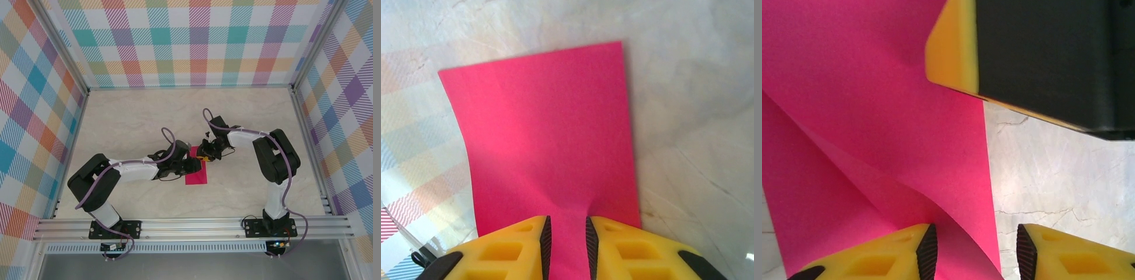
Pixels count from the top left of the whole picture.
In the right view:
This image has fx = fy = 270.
fingertip-to-paper seen at (864, 95) lateral offset:
4.3 centimeters to the left
lens-to-paper seen at (864, 95) distance:
10.2 centimeters
Camera frame vertical offset sign from the gripper's centerline for the paper seen at (864, 95):
Up
